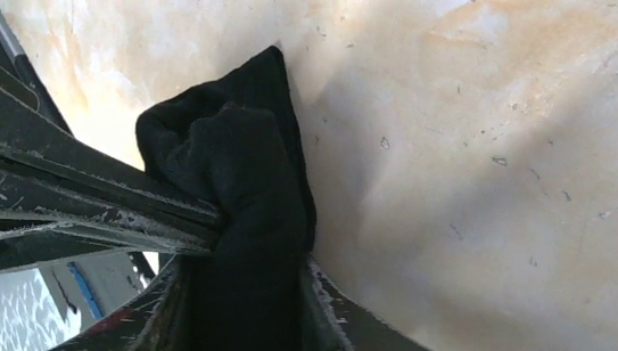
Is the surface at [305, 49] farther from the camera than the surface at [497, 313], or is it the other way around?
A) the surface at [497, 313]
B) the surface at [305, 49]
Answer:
B)
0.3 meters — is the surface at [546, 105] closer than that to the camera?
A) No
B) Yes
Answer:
B)
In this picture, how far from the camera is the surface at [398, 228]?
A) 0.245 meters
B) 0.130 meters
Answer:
B)
